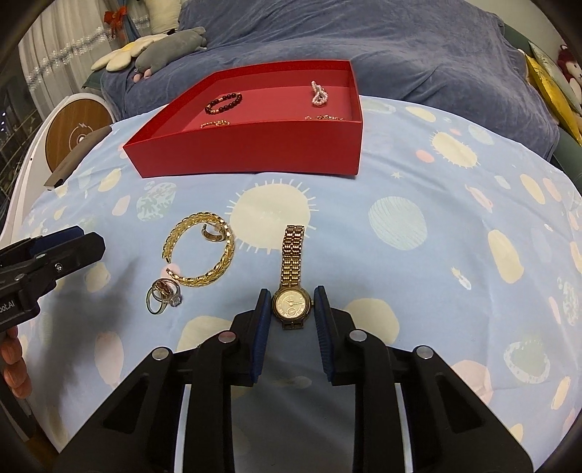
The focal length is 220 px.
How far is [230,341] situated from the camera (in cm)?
7.5

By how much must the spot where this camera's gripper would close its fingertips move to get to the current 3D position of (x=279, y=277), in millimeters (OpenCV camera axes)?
(-8, -11, 6)

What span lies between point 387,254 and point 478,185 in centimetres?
14.3

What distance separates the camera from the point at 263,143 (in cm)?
16.3

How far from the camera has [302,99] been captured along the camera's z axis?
0.909 ft

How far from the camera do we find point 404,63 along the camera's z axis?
49.2 centimetres

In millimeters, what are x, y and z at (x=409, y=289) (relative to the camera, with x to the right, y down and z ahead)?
(73, 33, 122)

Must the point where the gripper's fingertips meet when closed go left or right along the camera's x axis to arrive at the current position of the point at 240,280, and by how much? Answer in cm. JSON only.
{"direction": "left", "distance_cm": 3.3}

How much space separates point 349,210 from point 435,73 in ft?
2.452

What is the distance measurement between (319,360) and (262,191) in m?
0.131

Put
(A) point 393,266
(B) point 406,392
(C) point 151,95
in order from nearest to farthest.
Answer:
1. (B) point 406,392
2. (A) point 393,266
3. (C) point 151,95

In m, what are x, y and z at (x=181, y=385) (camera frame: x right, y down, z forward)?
(-0.041, 0.056, 0.063)

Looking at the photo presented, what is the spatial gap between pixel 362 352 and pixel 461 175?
8.11 inches

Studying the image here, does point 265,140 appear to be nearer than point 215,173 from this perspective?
Yes

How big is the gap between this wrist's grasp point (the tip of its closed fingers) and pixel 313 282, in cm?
1.5

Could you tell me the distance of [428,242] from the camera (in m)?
0.138

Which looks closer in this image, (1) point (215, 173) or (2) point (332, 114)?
(1) point (215, 173)

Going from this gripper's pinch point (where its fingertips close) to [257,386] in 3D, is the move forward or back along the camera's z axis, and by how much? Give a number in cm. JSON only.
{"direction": "back", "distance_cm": 3.0}

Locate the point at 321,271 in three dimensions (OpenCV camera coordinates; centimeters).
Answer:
(1.8, 2.1, 13.6)

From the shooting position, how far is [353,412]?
86 mm

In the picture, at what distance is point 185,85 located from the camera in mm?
694

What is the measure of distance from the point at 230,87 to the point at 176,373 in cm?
41.9

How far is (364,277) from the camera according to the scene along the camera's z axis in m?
0.130

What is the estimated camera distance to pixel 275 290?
131 mm

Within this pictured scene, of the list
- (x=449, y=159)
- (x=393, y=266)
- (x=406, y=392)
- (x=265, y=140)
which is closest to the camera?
(x=406, y=392)

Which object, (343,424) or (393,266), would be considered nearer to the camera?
(343,424)

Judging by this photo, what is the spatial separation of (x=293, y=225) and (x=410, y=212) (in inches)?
3.53
